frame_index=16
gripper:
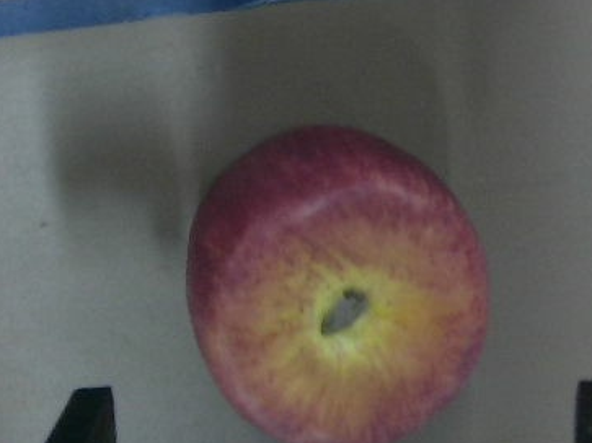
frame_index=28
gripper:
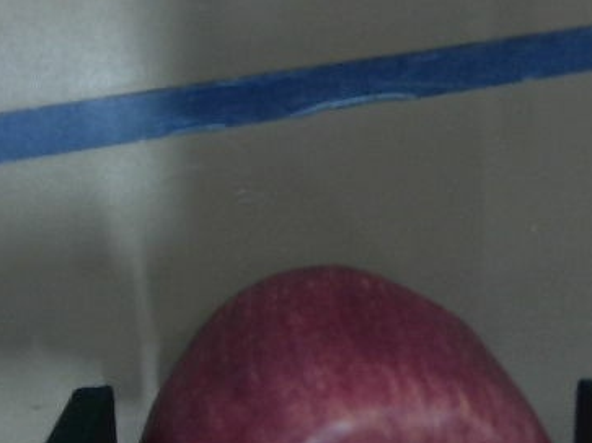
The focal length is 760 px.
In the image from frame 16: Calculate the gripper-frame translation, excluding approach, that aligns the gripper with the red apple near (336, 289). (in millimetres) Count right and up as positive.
[0, 21]

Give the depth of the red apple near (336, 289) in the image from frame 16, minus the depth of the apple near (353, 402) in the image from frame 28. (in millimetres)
44

